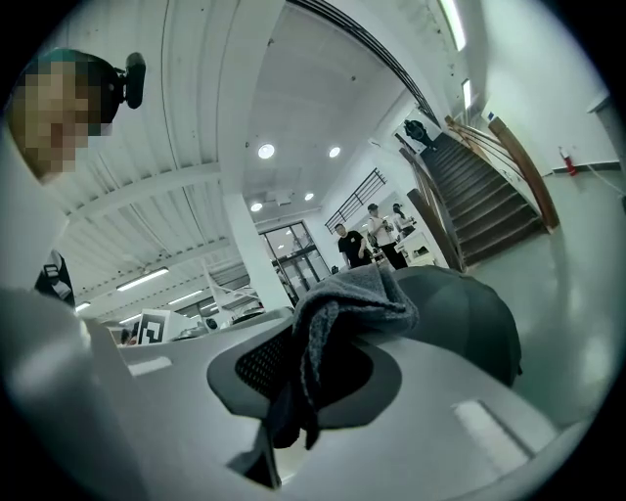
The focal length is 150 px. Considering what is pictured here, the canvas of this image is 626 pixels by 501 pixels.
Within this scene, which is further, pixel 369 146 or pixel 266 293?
pixel 369 146

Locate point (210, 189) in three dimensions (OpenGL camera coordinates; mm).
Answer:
(-1340, 803, -1704)

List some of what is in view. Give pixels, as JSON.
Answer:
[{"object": "dark cloth", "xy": [342, 304]}]

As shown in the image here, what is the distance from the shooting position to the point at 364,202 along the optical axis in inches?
262.54

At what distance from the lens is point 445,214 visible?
2089 mm

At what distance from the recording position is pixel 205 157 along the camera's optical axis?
4.178ft

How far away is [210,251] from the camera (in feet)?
8.846

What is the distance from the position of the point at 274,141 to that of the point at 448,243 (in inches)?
225.82

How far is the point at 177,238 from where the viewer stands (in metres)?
2.018

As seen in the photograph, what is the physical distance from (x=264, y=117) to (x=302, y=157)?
2.388 metres

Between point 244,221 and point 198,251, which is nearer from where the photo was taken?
point 244,221

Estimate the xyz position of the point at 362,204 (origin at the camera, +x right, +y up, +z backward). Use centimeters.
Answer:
(249.8, 217.1, -678.9)

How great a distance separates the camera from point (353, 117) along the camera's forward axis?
15.354 feet

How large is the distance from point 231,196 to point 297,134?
15.392 ft

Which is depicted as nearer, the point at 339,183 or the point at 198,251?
the point at 198,251

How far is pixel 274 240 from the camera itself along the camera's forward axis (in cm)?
798.0

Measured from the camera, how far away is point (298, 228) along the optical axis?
885.2 cm

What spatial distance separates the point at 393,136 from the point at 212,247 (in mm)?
6925
